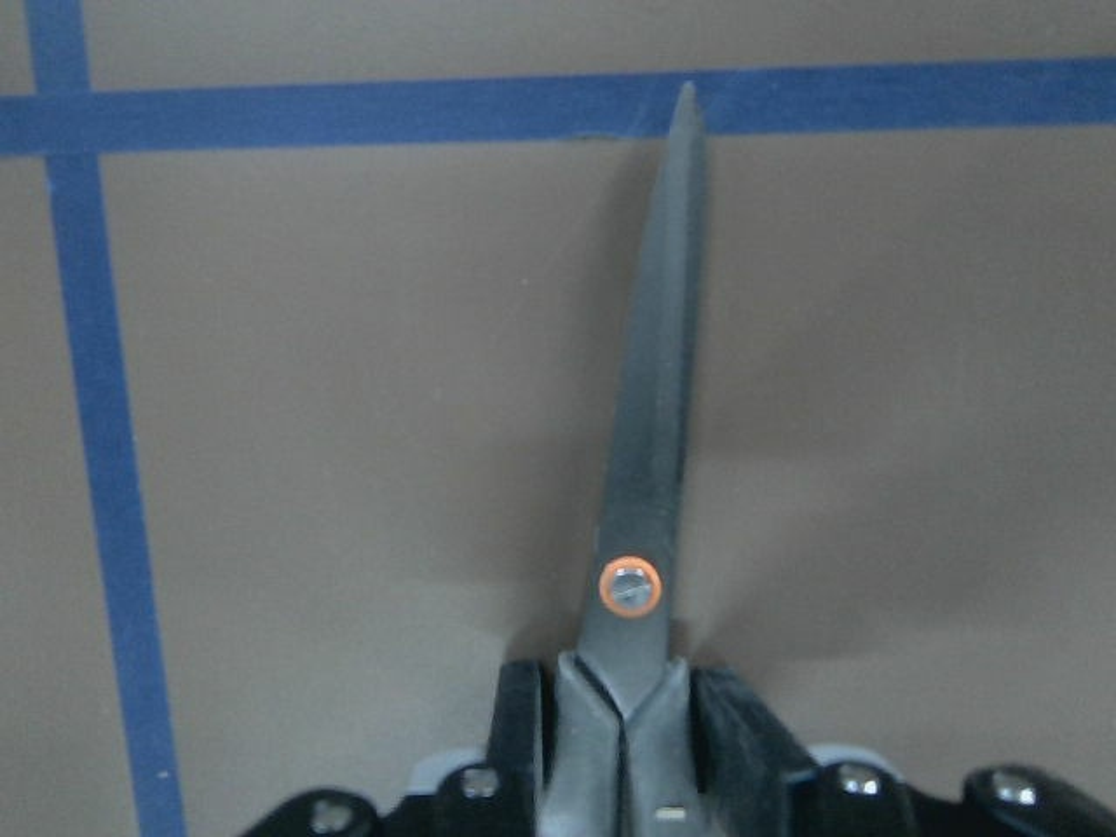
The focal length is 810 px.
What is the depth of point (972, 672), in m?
0.144
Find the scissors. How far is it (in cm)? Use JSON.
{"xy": [633, 745], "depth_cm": 13.4}
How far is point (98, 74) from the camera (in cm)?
13.6
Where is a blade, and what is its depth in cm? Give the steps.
Location: (621, 649)
Opposite edges: (615, 701), (703, 134)
Span in pixels = sqrt((703 - 615)^2 + (701 - 134)^2) = 574 px
True span: about 9.4 cm
Depth = focal length * true span / span in pixels = 810 * 9.4 / 574 = 13.3 cm
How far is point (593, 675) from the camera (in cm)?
13.7
